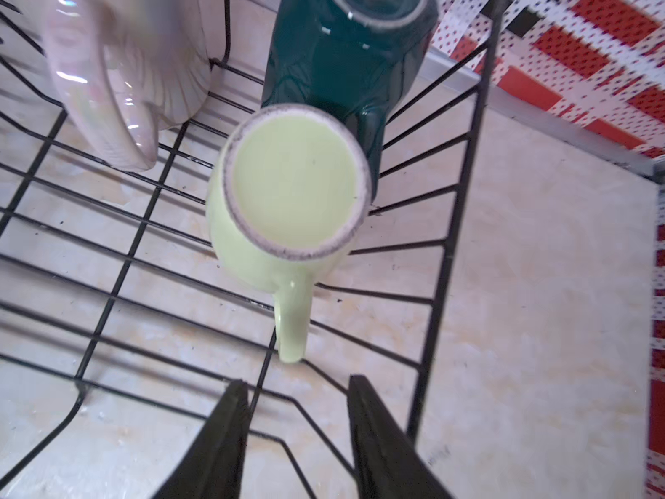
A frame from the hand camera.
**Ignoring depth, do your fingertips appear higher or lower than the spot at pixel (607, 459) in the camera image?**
higher

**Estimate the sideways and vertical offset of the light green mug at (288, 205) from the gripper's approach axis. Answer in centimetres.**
left: 0.2, up: 5.0

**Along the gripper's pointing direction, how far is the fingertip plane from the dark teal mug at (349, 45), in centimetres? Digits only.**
7.9

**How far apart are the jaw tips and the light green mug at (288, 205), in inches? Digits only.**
2.5

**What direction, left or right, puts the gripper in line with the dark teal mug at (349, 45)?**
right

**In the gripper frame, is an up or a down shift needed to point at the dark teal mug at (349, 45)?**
up

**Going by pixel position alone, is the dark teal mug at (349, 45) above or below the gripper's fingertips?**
above

